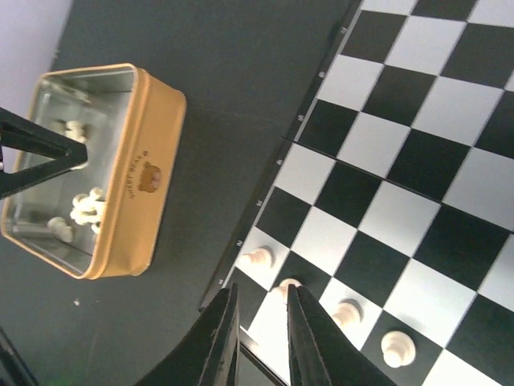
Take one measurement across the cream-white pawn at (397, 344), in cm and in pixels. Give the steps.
Real size ≈ 1.8 cm
Endpoints: (395, 331), (402, 365)
Apparent size = √((402 - 395)² + (365 - 331)²) = 35 px
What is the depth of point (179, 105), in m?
0.287
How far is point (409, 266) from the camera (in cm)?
16.4
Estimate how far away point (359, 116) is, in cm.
19.2
